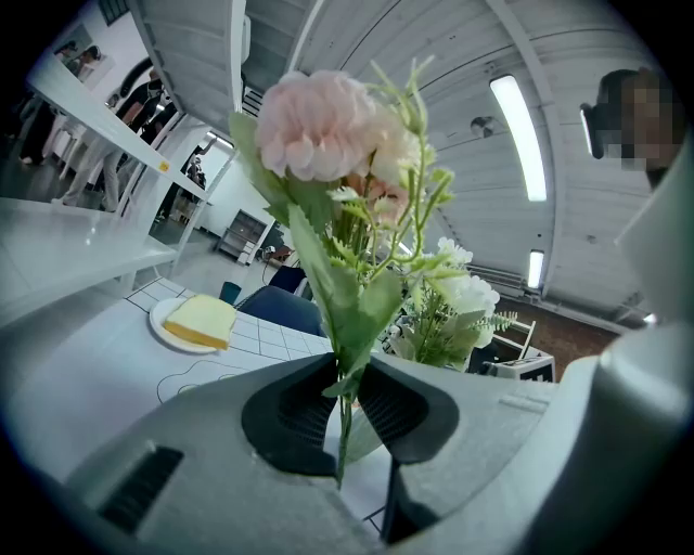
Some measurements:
Operator: In this picture, how far from the camera is point column 215, row 323? (Unit: meters)
Robot: Approximately 0.25 m.
Operator: Could you estimate how far point column 360, row 386 is from the camera? (Unit: meters)
Robot: Approximately 0.10 m.
Operator: Distance of point column 243, row 188 from the lens? (Unit: meters)
Robot: Approximately 3.79 m.
Operator: Range to point column 230, row 357? (Unit: meters)
Robot: Approximately 0.24 m.
